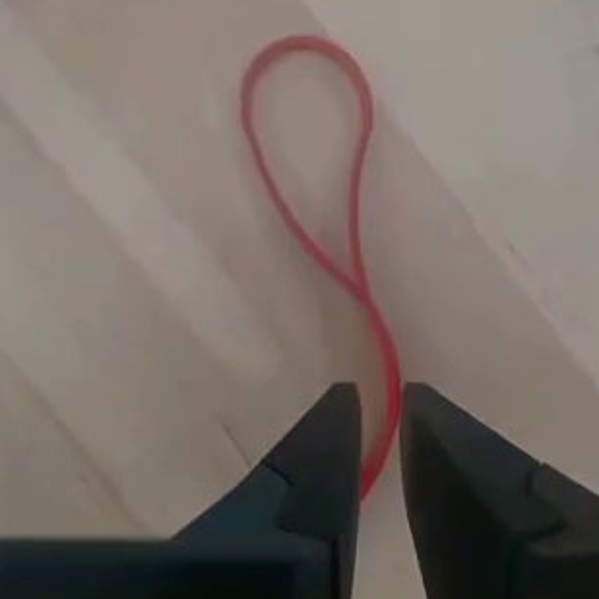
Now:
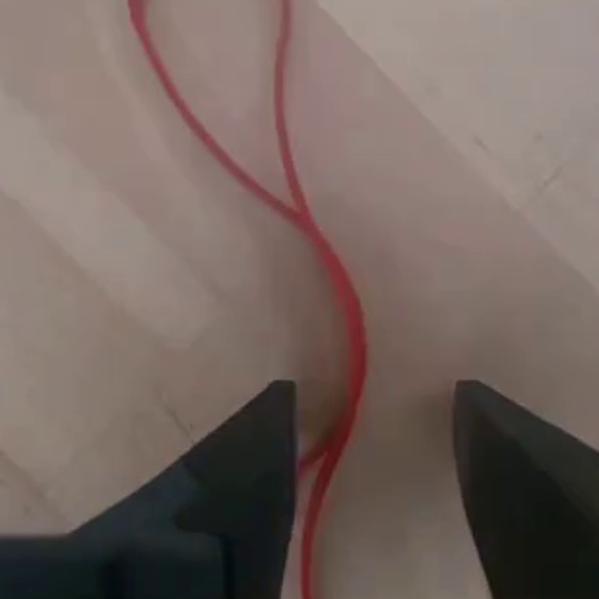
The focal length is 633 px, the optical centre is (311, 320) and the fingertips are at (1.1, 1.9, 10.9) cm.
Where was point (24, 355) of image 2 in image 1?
[115, 374]
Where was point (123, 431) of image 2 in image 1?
[188, 441]
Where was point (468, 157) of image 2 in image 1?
[499, 258]
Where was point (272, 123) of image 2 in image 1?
[346, 211]
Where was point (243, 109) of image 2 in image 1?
[321, 195]
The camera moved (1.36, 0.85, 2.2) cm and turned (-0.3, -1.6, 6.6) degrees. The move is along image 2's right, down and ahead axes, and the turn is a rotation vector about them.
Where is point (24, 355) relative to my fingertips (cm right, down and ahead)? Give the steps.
Match in image 1: (115, 374)
Lens distortion: small
With the camera's turn undone = (115, 374) rotated by (0.3, 1.6, -6.6) degrees = (141, 391)
Shift in x = 141 − 24 = 117 px
Pixels from centre = 141 − 311 = -170 px
Depth = (focal length × move right − pixels from centre × move ahead) ÷ shift = (633 × 1.36 − (-170) × 2.2) ÷ 117 = (860.88 − (-374)) ÷ 117 = 1234.88 ÷ 117 = 10.6 cm
Right of the camera = (x − centre x) × depth ÷ focal length = (24 − 311) × 10.6 ÷ 633 = -4.8 cm
Down from the camera = (y − centre y) × depth ÷ focal length = (355 − 320) × 10.6 ÷ 633 = 0.6 cm
Offset = (right, down, depth) − fingertips = (-4.8, 0.6, 10.6) − (1.1, 1.9, 10.9) = (-5.9, -1.3, -0.3) cm
Would the fingertips close on that exact spot? no
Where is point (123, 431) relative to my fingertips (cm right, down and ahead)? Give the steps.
Match in image 1: (188, 441)
Lens distortion: small
With the camera's turn undone = (188, 441) rotated by (0.3, 1.6, -6.6) degrees = (221, 449)
Shift in x = 221 − 123 = 98 px
Pixels from centre = 221 − 311 = -90 px
Depth = (focal length × move right − pixels from centre × move ahead) ÷ shift = (633 × 1.36 − (-90) × 2.2) ÷ 98 = (860.88 − (-198)) ÷ 98 = 1058.88 ÷ 98 = 10.8 cm
Right of the camera = (x − centre x) × depth ÷ focal length = (123 − 311) × 10.8 ÷ 633 = -3.2 cm
Down from the camera = (y − centre y) × depth ÷ focal length = (431 − 320) × 10.8 ÷ 633 = 1.9 cm
Offset = (right, down, depth) − fingertips = (-3.2, 1.9, 10.8) − (1.1, 1.9, 10.9) = (-4.3, 0.0, -0.1) cm
Would the fingertips close on that exact spot? maybe
